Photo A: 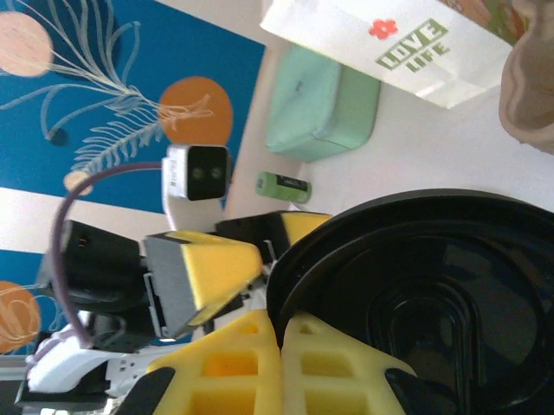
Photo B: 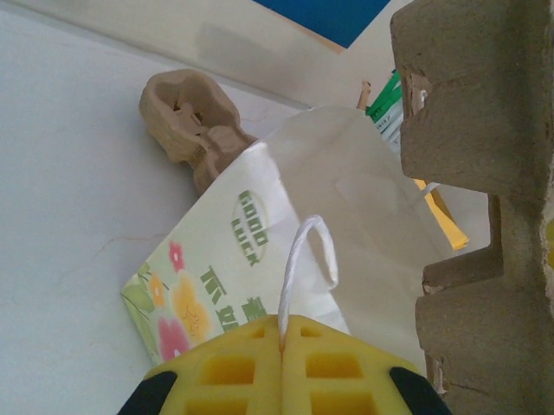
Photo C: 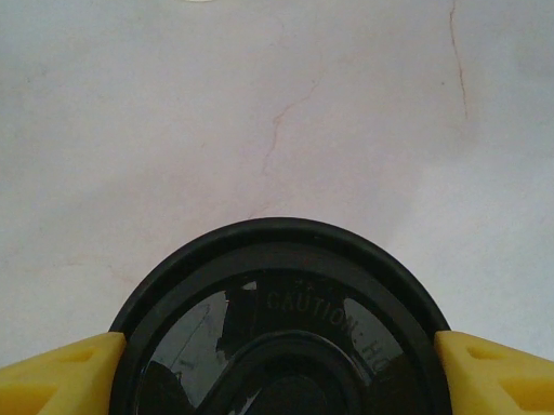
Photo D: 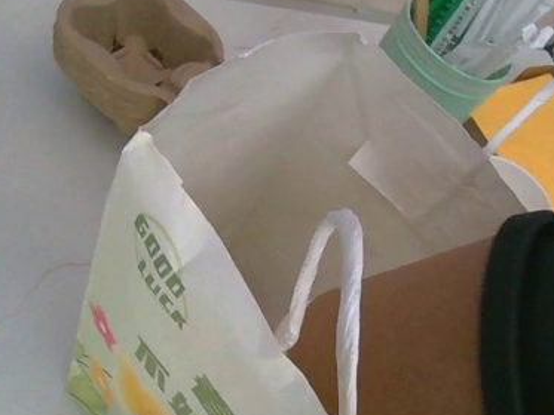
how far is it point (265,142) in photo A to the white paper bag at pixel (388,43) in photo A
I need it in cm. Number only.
43.2
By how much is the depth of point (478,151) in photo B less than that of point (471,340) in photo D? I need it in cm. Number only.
2.7
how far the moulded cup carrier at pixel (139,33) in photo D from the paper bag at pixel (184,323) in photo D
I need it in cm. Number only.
36.7
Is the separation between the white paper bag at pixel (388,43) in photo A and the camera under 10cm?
No.
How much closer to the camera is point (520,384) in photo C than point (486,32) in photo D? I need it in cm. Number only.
41.0
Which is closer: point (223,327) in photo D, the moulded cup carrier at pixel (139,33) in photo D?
point (223,327) in photo D
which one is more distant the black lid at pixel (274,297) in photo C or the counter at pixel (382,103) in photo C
counter
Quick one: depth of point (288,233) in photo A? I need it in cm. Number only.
26.4
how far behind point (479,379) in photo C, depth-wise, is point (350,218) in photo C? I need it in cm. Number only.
14.1
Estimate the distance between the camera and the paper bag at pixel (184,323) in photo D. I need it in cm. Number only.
17.6
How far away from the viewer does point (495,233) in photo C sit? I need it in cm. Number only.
21.7
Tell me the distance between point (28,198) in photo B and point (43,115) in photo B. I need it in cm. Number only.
10.8
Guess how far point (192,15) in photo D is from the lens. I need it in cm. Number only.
47.9
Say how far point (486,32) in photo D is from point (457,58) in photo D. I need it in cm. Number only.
3.3
